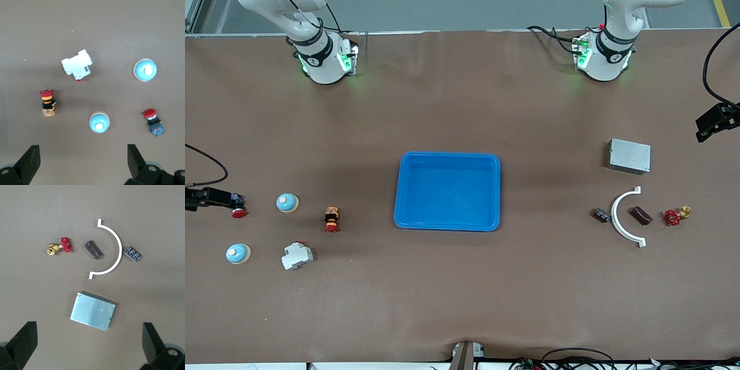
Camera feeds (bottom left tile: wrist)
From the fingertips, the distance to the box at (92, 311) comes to 0.44 metres.
